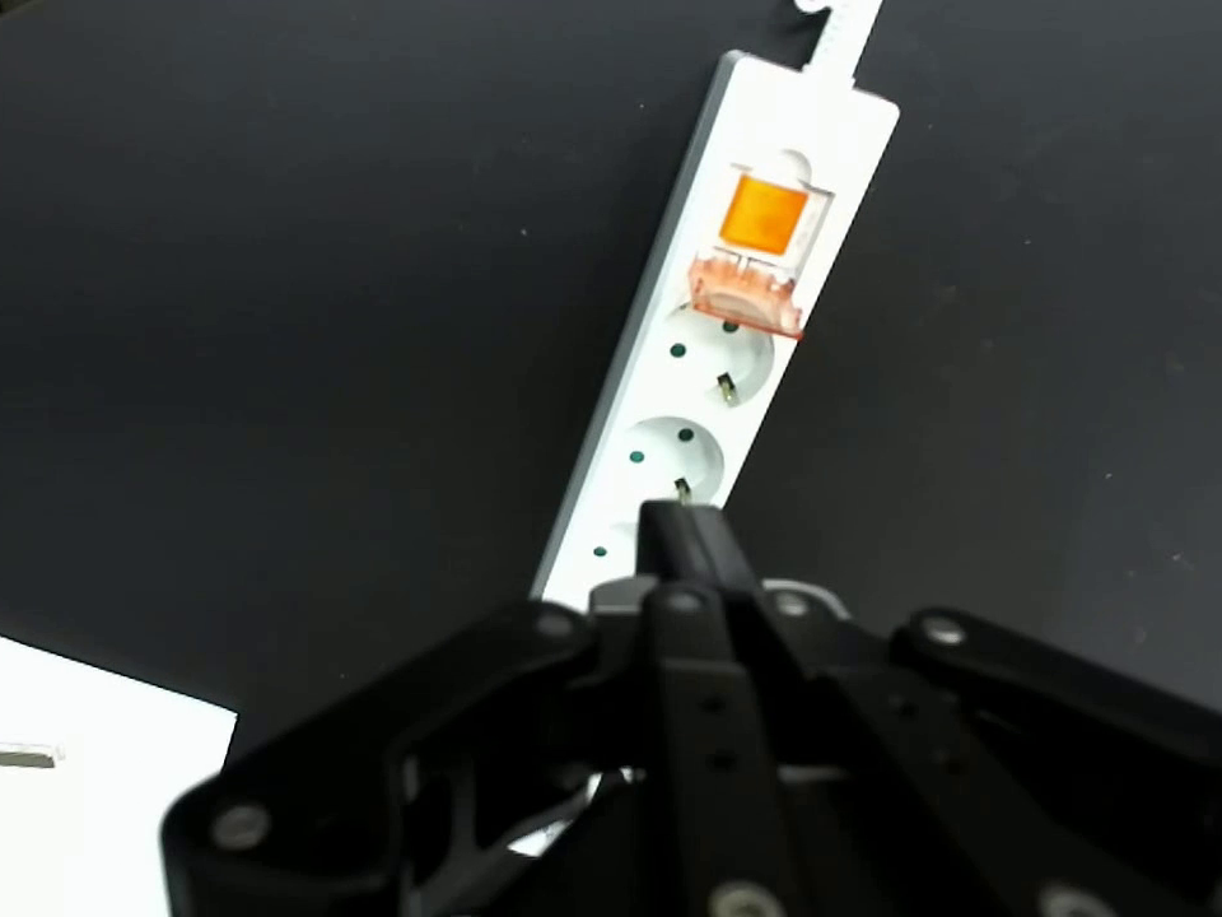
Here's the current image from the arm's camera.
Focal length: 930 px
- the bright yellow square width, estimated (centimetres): 2.1
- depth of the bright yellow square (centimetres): 28.1
